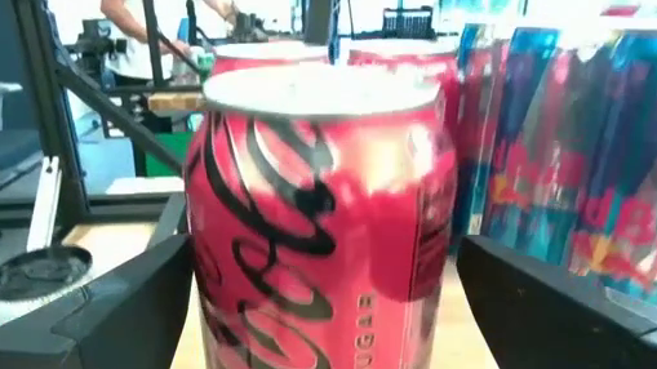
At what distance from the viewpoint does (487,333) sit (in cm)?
9.7

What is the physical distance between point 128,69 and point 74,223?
134.0 centimetres

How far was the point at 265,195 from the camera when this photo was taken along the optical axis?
2.70 inches

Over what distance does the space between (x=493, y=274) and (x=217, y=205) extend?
0.202 feet

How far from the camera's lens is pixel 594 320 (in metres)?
0.068

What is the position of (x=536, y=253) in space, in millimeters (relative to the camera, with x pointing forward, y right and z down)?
(185, 88, 30)

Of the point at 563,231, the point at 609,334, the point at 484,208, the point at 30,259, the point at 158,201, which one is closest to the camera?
the point at 609,334

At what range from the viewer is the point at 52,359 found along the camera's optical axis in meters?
0.050

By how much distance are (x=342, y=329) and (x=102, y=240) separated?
0.576 meters

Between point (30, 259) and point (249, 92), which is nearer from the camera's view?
point (249, 92)

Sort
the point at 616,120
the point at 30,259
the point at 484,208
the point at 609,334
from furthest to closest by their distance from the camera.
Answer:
the point at 30,259 → the point at 484,208 → the point at 616,120 → the point at 609,334

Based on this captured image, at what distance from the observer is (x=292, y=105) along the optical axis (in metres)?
0.070

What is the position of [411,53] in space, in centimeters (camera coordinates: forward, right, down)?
(19.2, 3.7, -5.9)

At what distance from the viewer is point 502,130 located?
0.187 m

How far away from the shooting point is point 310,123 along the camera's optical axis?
0.221ft

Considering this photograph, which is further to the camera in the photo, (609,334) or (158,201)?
(158,201)

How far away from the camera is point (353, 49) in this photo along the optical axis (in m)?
0.203

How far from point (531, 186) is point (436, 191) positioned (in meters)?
0.122

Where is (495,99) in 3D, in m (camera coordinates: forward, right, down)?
(0.213, 0.082, -0.042)

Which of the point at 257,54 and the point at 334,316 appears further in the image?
the point at 257,54

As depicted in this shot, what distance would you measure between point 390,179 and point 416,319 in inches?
1.22

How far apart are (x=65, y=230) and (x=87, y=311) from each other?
0.611m

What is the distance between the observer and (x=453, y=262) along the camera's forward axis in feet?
0.827
